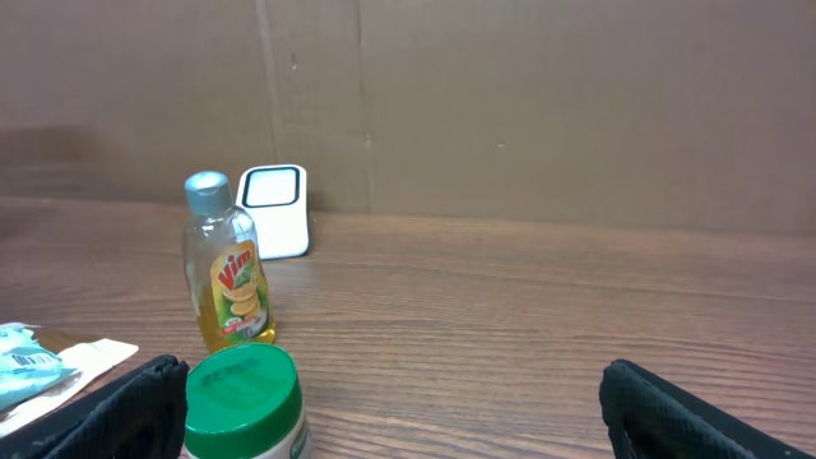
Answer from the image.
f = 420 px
Q1. How much farther forward along the tool axis is the jar located at (245, 425) than the fingertips?
A1. Close to 0.075 metres.

Q2. need to line up on the jar located at (245, 425), how much each way
A2. 0.081 metres to the left and 0.106 metres down, roughly.

